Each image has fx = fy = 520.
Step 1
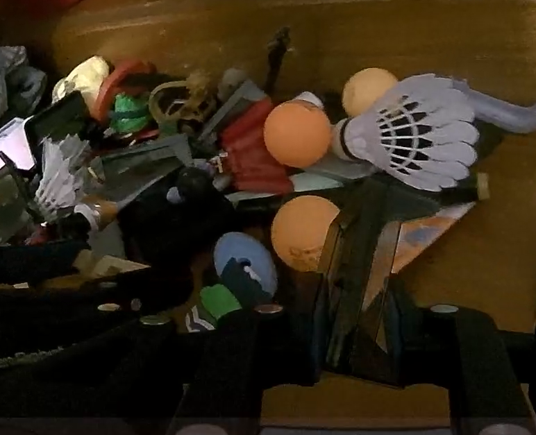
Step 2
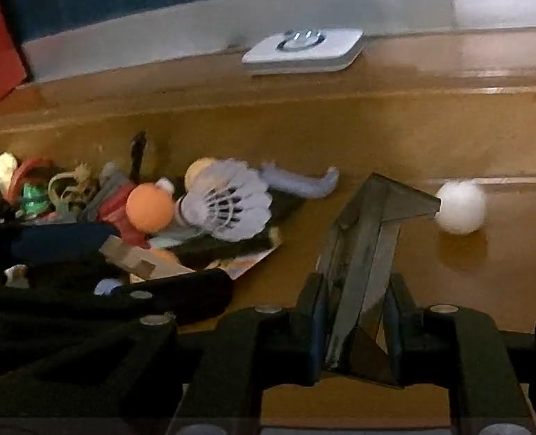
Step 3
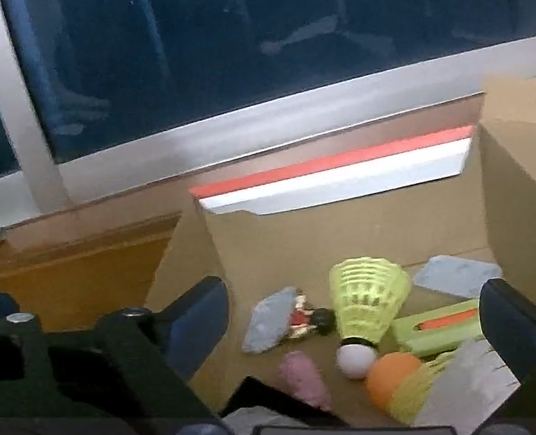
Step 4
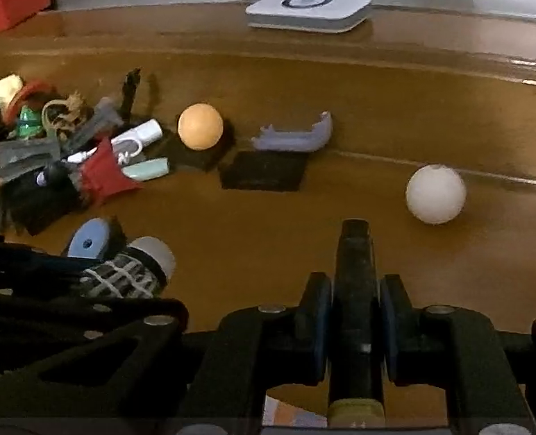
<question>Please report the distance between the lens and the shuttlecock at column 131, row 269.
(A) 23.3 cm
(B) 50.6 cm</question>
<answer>(A)</answer>
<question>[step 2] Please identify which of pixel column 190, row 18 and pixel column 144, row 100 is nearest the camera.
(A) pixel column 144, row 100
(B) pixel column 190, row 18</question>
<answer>(A)</answer>
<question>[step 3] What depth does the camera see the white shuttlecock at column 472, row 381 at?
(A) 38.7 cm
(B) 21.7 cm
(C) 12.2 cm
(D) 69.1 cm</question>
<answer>(B)</answer>
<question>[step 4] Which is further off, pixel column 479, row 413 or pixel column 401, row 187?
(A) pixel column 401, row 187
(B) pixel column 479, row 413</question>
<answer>(A)</answer>
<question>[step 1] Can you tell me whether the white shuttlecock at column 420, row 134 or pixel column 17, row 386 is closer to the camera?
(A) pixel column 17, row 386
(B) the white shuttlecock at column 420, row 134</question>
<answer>(A)</answer>
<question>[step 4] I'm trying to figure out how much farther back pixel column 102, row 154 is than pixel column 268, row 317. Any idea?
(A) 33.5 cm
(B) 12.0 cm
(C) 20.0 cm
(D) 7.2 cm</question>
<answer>(A)</answer>
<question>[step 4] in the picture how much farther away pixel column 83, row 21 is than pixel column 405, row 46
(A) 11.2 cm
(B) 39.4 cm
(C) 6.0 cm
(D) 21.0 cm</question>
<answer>(D)</answer>
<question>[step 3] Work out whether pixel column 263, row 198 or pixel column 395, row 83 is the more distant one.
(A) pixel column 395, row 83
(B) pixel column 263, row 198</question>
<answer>(A)</answer>
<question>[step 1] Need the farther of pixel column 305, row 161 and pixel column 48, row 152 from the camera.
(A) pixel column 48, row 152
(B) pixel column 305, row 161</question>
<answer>(A)</answer>
